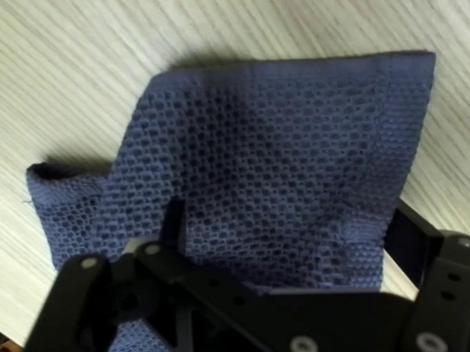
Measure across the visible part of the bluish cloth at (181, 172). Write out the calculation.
True size ≈ 18.9 cm
Endpoints: (26, 175), (409, 170)
Size in pixels = √((409 − 26)² + (175 − 170)²) = 383 px
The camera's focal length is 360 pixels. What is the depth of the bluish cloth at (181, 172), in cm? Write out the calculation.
Depth = focal length × true size ÷ size in pixels = 360 × 18.9 ÷ 383 = 17.8 cm
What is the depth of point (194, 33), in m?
0.155
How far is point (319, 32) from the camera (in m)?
0.145
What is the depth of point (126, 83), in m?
0.173
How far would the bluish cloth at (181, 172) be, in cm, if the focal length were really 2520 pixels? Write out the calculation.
Depth = focal length × true size ÷ size in pixels = 2520 × 18.9 ÷ 383 = 124.4 cm
